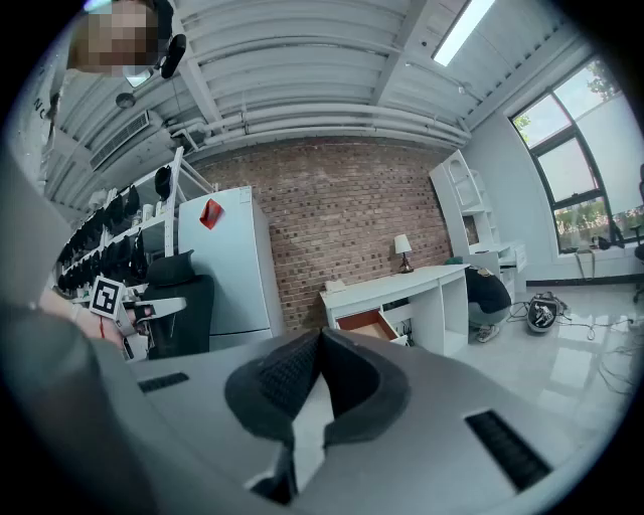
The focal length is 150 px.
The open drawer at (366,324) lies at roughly 94cm from the camera.
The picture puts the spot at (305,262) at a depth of 143cm.
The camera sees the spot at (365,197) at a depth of 156cm.
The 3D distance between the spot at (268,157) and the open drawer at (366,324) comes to 188cm.
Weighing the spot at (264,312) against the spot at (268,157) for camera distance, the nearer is the spot at (264,312).
